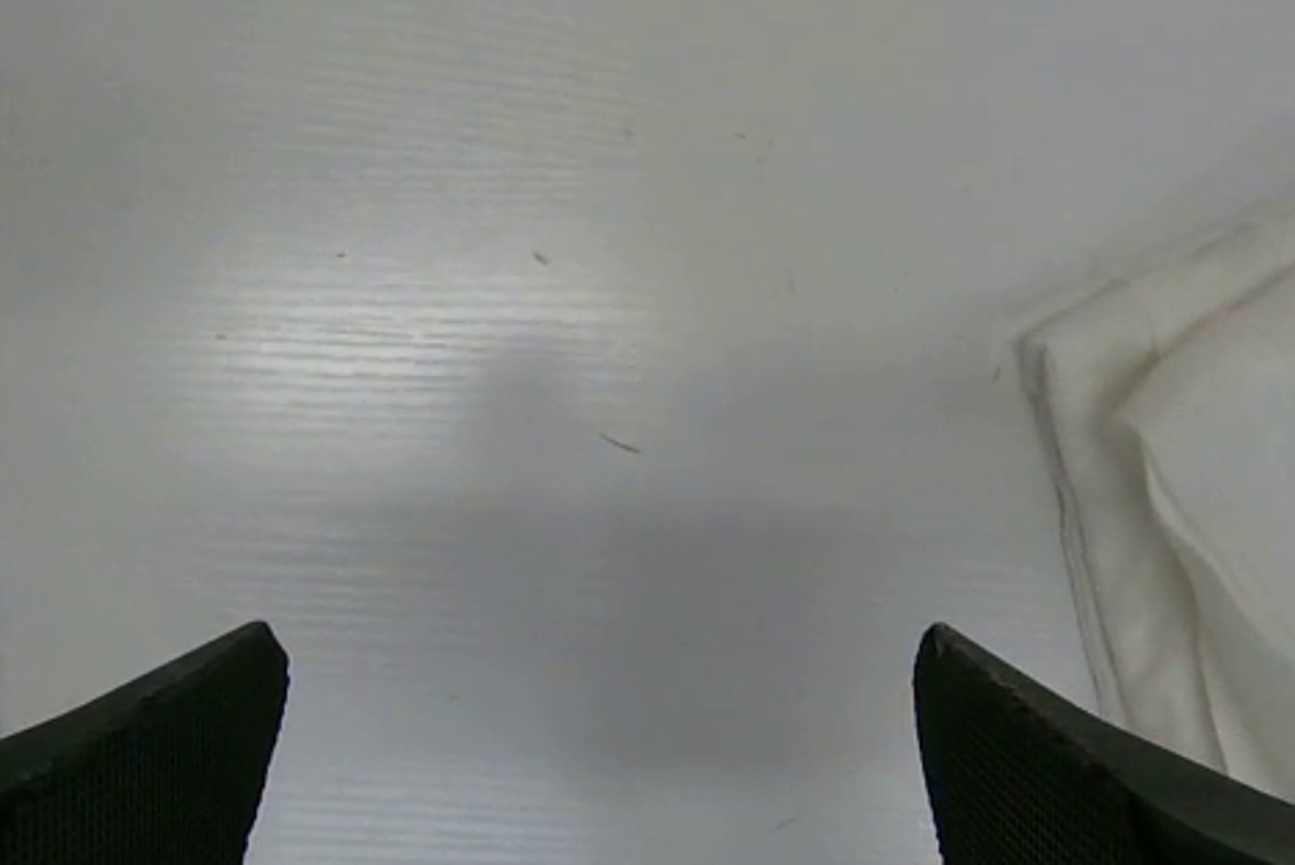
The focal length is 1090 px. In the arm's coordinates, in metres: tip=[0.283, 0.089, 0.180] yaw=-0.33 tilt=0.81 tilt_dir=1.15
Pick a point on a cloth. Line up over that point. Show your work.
Cloth: pixel (1282, 440)
Spot straight below the gripper: (557, 532)
Gap right in the image ≈ 0.208 m
Gap up in the image ≈ 0.029 m
Image right, in the arm's axes = (cos(yaw), sin(yaw)) = (cos(-0.33), sin(-0.33)) = (0.946, -0.324)
Image up, in the arm's axes = (-sin(yaw), cos(yaw)) = (0.324, 0.946)
Move = gap right * image right + gap up * image up = 0.208 * (0.946, -0.324) + 0.029 * (0.324, 0.946) = (0.206, -0.040) m
New position = tip + move = (0.283, 0.089) + (0.206, -0.040) = (0.489, 0.049) m
Length of the move = sqrt(0.206^2 + (-0.040)^2) = 0.210 m
Lined up before the move (within 0.02 m)? 0.210 >= 0.02, so no
